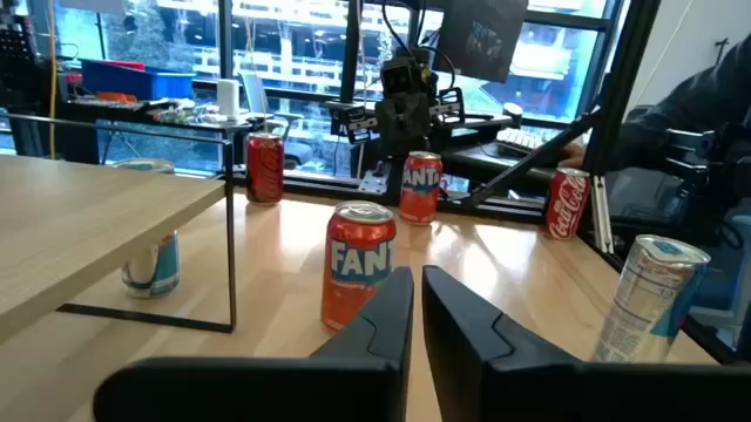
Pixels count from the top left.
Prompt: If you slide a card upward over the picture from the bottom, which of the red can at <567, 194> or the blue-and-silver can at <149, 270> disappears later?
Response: the red can

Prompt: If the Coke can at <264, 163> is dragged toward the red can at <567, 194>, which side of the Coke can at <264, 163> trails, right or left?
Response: left

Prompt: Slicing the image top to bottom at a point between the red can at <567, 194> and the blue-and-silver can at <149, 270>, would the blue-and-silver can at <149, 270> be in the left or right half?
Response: left

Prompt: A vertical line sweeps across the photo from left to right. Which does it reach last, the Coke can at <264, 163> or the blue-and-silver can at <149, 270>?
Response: the Coke can

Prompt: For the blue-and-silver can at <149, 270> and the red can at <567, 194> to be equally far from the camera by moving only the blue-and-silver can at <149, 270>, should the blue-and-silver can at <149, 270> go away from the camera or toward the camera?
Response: away from the camera

